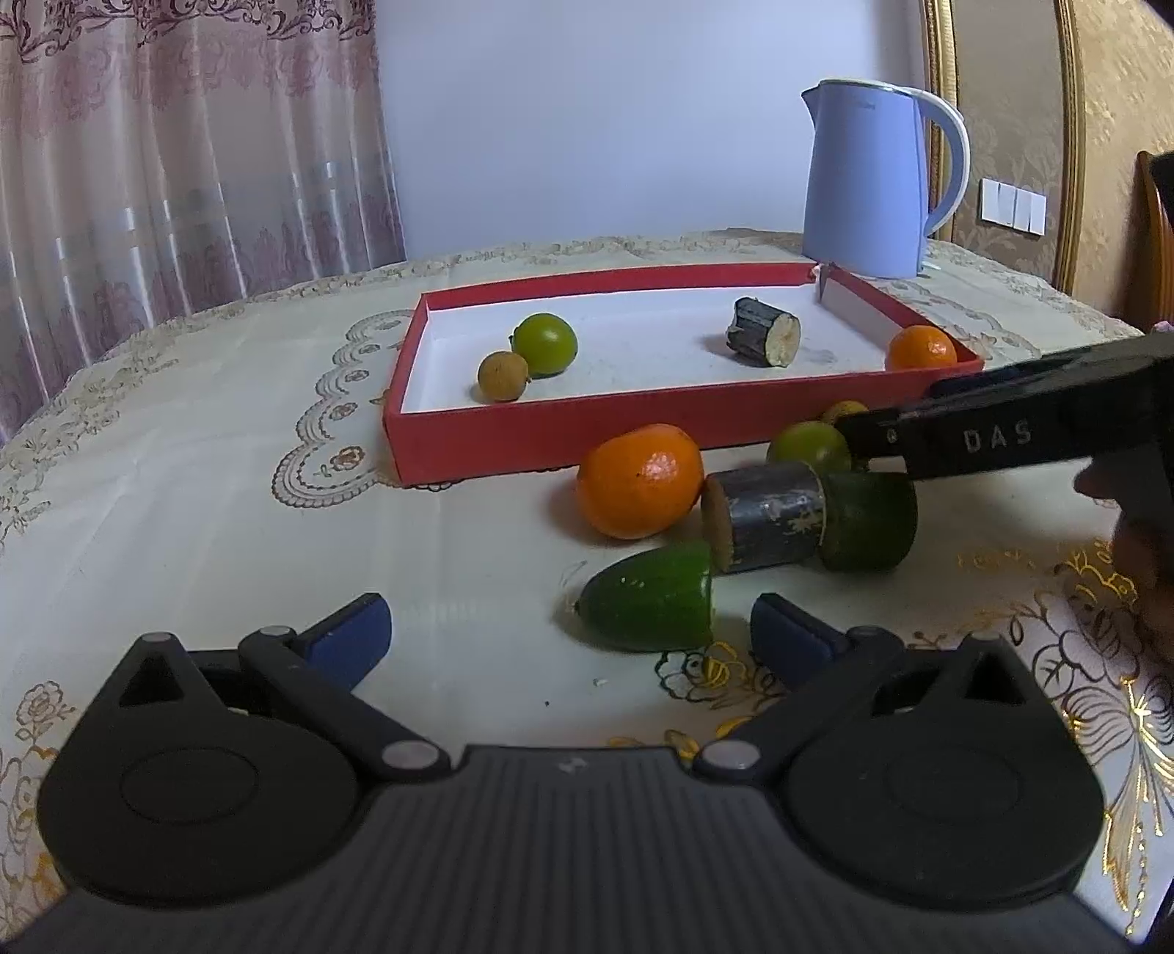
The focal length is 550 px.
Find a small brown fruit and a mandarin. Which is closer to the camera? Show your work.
Small brown fruit: pixel (503, 376), depth ≈ 27.3 cm
Mandarin: pixel (642, 478), depth ≈ 17.5 cm
Depths: 17.5 < 27.3
Closer to the camera: mandarin
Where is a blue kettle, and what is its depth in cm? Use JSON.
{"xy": [870, 220], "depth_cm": 50.1}
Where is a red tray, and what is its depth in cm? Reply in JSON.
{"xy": [654, 359], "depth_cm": 32.4}
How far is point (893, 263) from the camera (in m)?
0.518
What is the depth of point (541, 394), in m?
0.291
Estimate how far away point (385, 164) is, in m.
1.155
